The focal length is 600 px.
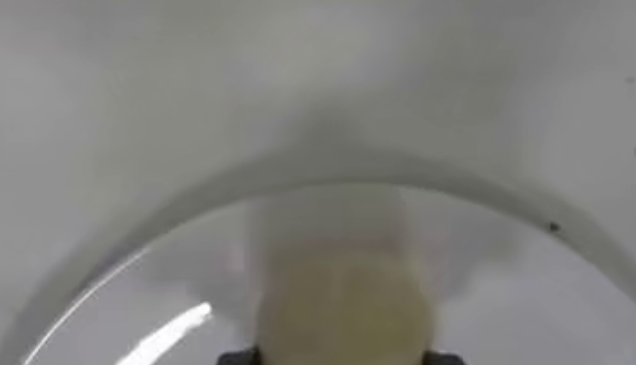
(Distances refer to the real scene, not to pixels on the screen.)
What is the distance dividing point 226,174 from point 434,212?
0.10 meters

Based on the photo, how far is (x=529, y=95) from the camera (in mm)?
296

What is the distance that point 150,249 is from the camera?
26.0cm

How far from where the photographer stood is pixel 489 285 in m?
0.27

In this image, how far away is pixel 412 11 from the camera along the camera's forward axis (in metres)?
0.30

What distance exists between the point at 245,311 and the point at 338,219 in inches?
2.32

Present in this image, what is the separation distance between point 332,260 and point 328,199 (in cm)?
2.9

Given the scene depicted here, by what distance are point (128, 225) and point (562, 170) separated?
0.21m

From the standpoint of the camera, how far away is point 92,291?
254 mm

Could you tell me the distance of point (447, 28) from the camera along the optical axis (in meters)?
0.30

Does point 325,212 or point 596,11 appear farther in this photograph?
point 596,11

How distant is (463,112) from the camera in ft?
0.96

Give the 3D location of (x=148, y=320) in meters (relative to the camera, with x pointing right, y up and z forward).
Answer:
(-0.075, -0.061, 0.259)

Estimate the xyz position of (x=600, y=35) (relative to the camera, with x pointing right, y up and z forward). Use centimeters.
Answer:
(14.0, 7.3, 30.3)

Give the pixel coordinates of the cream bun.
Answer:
(338, 327)

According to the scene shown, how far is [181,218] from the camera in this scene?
277 millimetres
